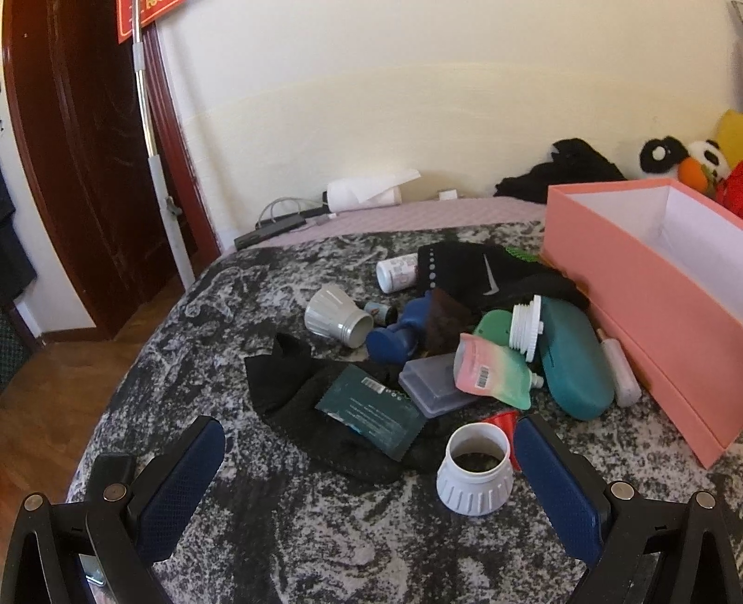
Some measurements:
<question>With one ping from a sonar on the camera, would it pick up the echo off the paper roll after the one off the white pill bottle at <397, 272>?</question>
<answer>Yes.</answer>
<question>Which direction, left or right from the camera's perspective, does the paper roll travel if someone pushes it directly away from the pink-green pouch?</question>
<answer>Left.</answer>
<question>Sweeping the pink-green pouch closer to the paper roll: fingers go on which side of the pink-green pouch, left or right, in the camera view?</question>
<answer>Right.</answer>
